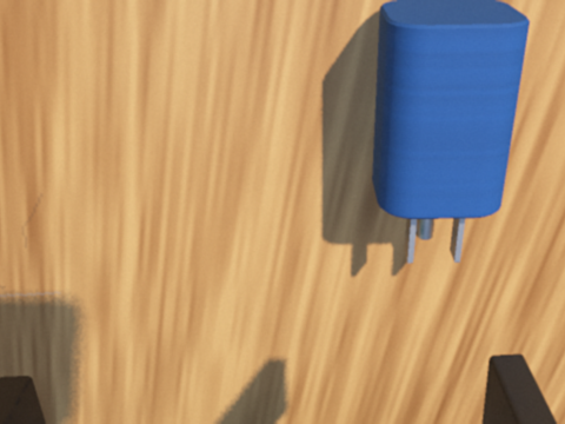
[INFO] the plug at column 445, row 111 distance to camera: 0.144 meters.
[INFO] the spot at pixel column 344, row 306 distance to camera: 0.209 meters.
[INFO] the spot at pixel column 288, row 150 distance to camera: 0.182 meters.
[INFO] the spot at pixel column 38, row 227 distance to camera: 0.197 meters.
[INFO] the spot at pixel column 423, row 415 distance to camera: 0.232 meters.
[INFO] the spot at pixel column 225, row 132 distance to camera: 0.180 meters.
